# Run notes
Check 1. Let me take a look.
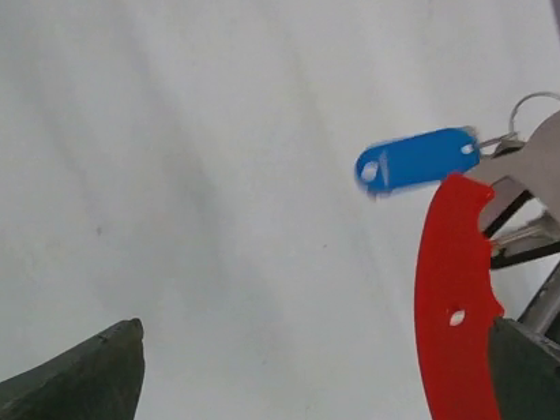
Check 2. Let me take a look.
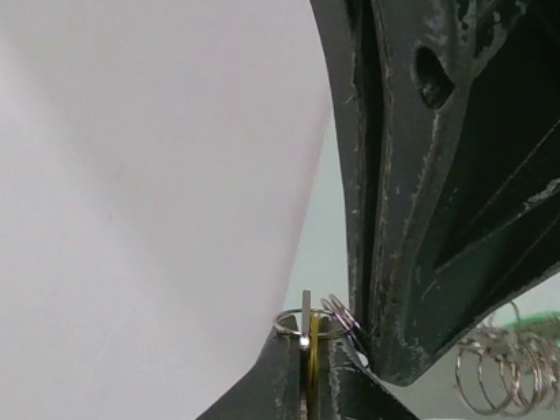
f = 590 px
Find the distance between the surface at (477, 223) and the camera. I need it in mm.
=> about 115 mm
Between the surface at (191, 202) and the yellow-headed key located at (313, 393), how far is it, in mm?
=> about 585 mm
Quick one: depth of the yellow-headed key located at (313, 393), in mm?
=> about 97 mm
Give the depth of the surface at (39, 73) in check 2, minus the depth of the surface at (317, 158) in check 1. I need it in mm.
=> 250 mm
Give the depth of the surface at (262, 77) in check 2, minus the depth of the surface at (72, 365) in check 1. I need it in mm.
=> 613 mm
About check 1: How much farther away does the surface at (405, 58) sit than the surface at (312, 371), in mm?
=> about 102 mm
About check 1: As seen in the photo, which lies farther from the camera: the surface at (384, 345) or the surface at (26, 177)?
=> the surface at (384, 345)
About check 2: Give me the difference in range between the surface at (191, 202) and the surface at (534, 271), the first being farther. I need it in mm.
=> about 545 mm
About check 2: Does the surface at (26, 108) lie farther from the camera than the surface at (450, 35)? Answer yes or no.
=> yes
